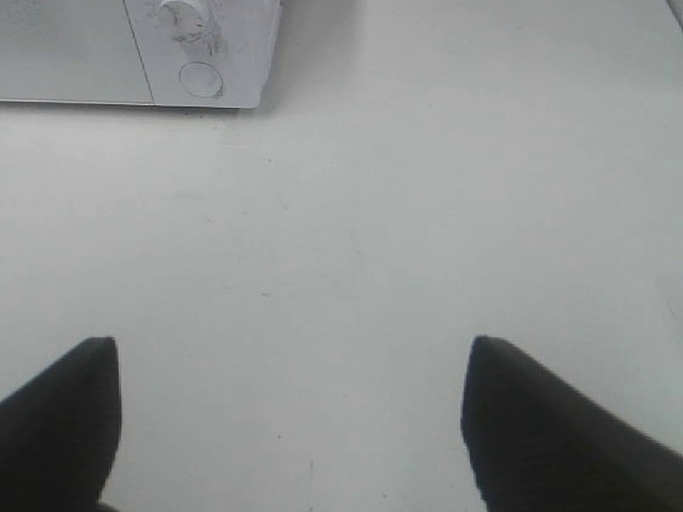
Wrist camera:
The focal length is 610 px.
By how much should the gripper move forward to bring its tips level with the round button at column 202, row 81?
(A) 41.4 cm
(B) 19.8 cm
(C) 9.4 cm
Answer: (A)
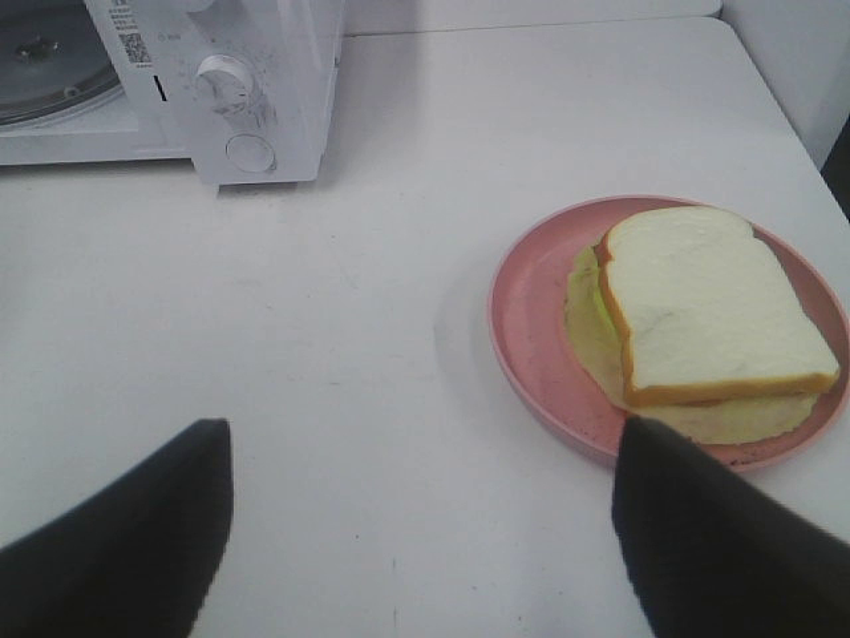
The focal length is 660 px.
By how much should the gripper move forward to bring its tips level with the round button at column 249, row 152?
(A) 86.4 cm
(B) 40.4 cm
Answer: (B)
